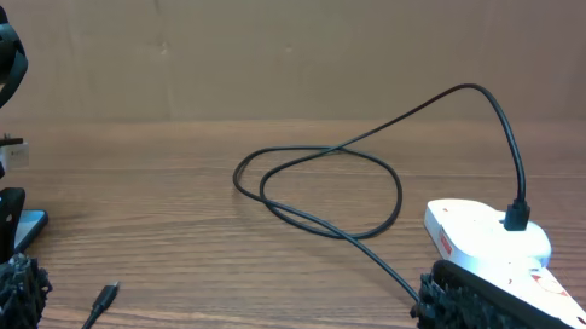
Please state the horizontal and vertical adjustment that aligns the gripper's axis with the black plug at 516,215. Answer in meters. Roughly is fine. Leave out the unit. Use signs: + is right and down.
[0.21, 0.10]
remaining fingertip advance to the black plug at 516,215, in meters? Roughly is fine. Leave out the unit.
0.17
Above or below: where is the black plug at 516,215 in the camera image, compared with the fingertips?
above
